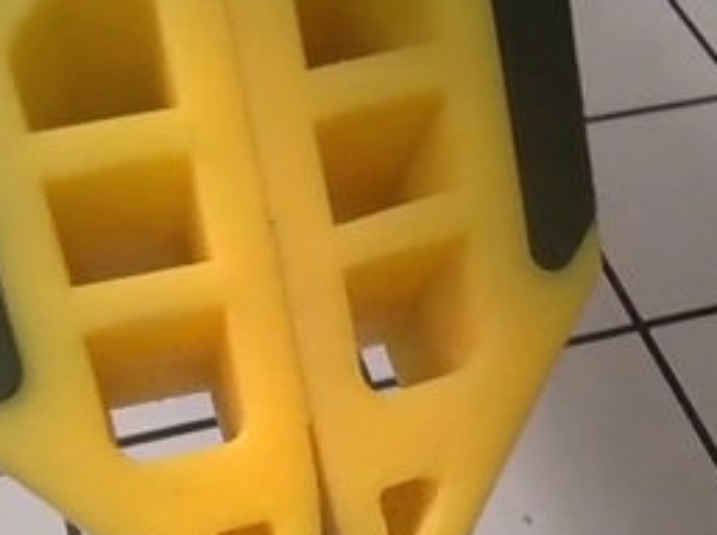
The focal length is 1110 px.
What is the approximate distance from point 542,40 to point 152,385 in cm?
4.3

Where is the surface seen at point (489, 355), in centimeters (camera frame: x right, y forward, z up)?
(1.0, 8.8, -0.7)

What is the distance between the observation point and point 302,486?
84mm

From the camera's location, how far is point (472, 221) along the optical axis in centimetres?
8.7

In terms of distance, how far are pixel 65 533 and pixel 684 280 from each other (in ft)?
0.761

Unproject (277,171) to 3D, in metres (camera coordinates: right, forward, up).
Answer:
(-0.006, 0.081, 0.007)

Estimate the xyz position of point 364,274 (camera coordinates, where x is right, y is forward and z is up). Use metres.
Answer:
(0.000, 0.086, -0.001)

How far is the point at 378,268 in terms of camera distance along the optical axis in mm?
87

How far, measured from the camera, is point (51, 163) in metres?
0.077

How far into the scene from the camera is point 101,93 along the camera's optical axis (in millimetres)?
88

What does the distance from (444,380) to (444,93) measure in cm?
2.2

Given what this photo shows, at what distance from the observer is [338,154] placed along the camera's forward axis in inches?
3.44

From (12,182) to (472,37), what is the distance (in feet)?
0.118

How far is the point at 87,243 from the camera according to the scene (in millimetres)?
87

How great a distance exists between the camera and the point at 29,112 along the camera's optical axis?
3.11 inches

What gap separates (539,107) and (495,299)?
15 millimetres

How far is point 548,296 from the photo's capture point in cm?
8.9
